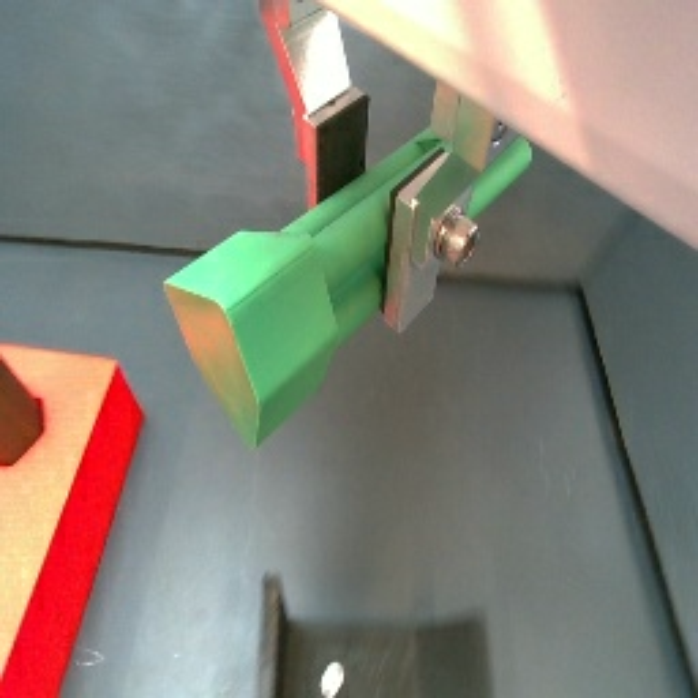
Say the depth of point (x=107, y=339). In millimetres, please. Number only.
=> 325
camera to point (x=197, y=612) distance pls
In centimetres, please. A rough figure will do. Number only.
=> 24
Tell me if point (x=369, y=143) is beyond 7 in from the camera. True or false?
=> True.
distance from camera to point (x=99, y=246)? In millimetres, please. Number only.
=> 368
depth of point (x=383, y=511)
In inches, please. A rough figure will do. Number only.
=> 11
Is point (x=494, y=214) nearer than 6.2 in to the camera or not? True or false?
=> False.
